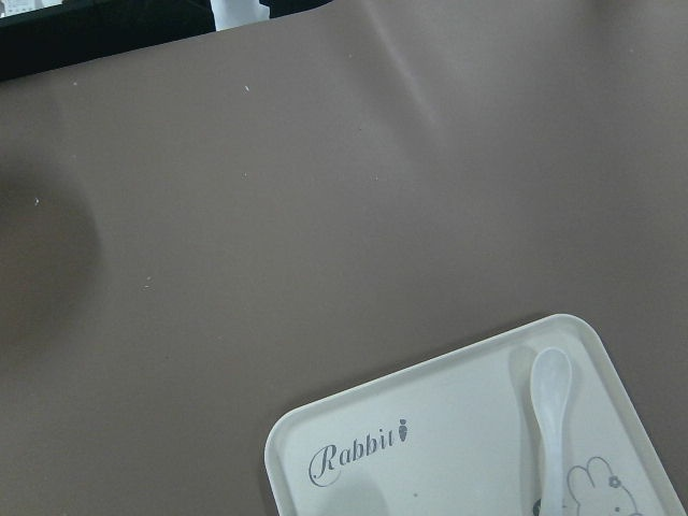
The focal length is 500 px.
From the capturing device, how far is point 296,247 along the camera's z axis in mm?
453

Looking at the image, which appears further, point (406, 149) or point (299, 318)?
point (406, 149)

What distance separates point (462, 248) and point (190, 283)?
9.85 inches

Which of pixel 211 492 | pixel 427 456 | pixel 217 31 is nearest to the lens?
pixel 211 492

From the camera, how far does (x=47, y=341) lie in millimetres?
401

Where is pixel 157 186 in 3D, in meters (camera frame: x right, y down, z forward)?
(-0.170, -0.068, 0.454)

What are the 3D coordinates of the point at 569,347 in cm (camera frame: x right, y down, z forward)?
(20.5, 7.9, 45.6)

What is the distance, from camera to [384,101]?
0.516 m

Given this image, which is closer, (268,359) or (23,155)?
(268,359)

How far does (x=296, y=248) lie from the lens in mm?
453

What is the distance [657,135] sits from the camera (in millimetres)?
549

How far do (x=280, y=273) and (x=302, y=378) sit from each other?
0.094 metres

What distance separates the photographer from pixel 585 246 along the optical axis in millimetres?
493

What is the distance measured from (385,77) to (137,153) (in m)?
0.260

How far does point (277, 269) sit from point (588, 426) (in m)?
0.304

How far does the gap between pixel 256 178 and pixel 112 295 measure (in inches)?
6.37

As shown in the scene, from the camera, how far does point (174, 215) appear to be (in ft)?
1.468

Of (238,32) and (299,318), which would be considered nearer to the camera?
(299,318)

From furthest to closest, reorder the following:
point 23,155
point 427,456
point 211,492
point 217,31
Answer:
point 217,31 > point 23,155 > point 427,456 > point 211,492

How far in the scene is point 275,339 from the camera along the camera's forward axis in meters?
0.425

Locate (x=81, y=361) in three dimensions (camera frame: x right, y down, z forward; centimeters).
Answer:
(-21.1, 8.1, 39.9)

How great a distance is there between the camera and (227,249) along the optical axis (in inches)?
17.48

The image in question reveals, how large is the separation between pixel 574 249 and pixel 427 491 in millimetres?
268
